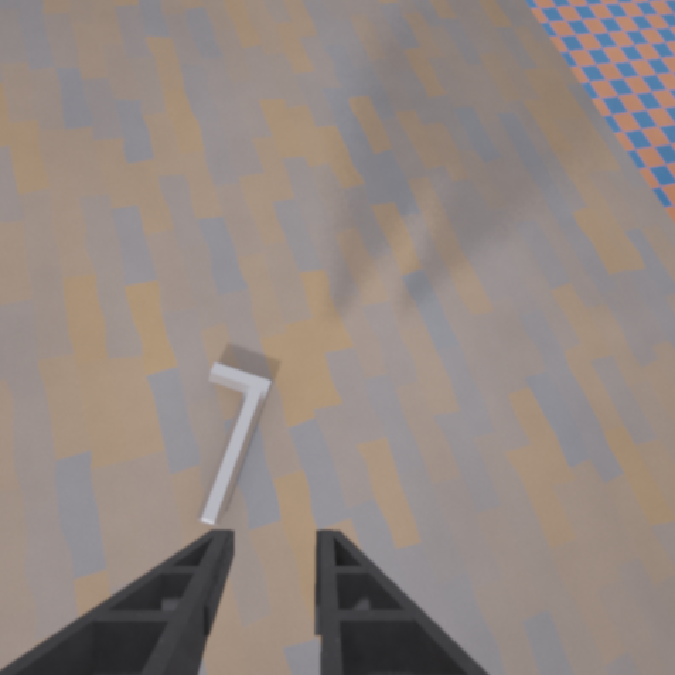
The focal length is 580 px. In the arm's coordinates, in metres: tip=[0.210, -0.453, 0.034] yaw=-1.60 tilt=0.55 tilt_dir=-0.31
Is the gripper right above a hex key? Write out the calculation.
Hex key: at (234, 437)
Where the gripper would land: (255, 559)
Error right in the picture ≈ -0.010 m
Error up in the picture ≈ 0.038 m
Picture right, in the arm's axes = (cos(yaw), sin(yaw)) = (cos(-1.60), sin(-1.60)) = (-0.029, -1.000)
Picture up, in the arm's axes = (-sin(yaw), cos(yaw)) = (1.000, -0.029)
Move = error right × picture right + error up × picture up = -0.010 × (-0.029, -1.000) + 0.038 × (1.000, -0.029) = (0.038, 0.009) m
Goal = tip + move = (0.210, -0.453) + (0.038, 0.009) = (0.248, -0.444) m
Distance to move = √(0.038² + 0.009²) = 0.039 m
Lined up (within 0.02 m)? 0.039 ≥ 0.02, so no
